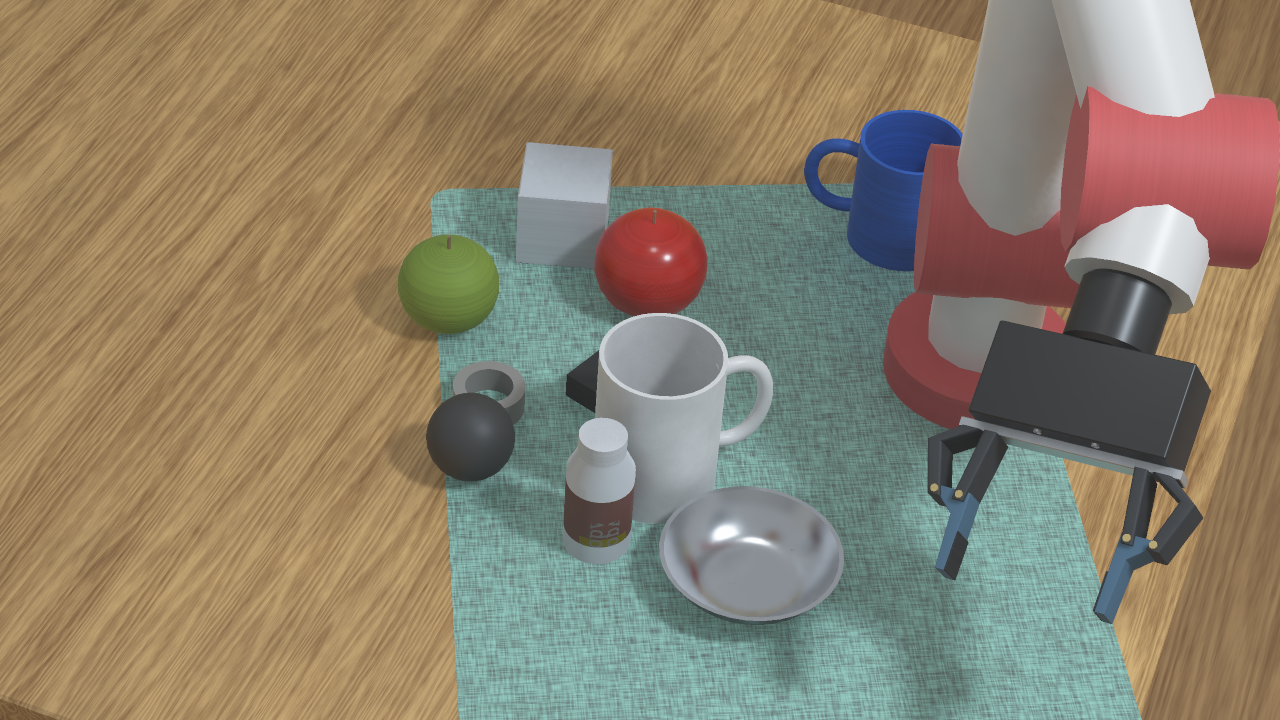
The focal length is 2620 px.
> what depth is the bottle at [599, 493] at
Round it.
160 cm
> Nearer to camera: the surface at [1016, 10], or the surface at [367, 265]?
the surface at [1016, 10]
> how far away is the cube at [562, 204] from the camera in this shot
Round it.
181 cm
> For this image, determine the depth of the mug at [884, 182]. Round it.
182 cm
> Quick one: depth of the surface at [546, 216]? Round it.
182 cm
